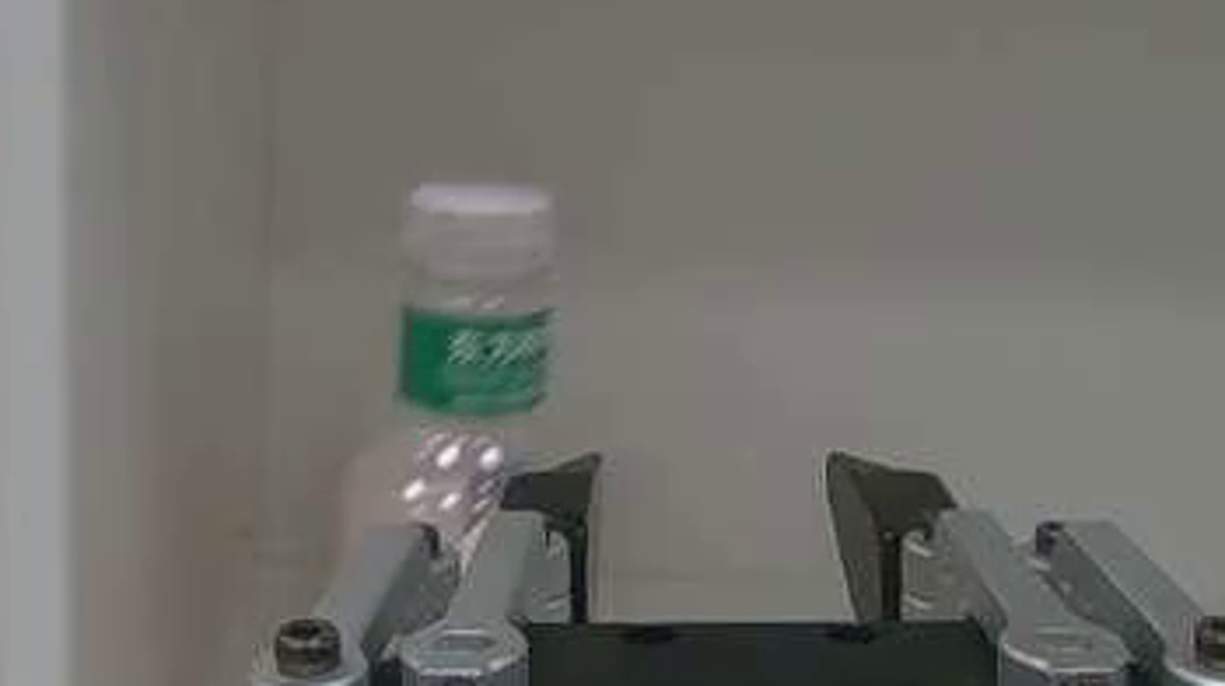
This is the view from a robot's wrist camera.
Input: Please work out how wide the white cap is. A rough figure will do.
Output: 1 inch
